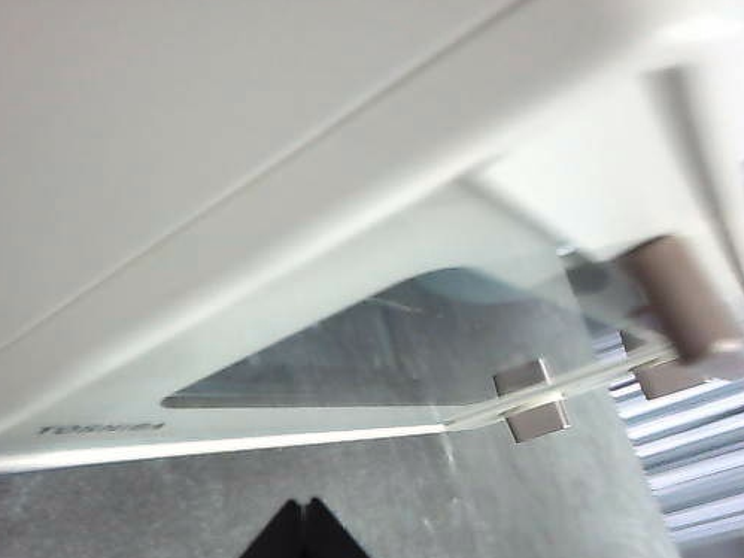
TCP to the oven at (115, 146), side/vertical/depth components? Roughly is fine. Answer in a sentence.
Travel 34 millimetres left, 63 millimetres up and 19 millimetres forward.
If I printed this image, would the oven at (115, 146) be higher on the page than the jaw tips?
Yes.
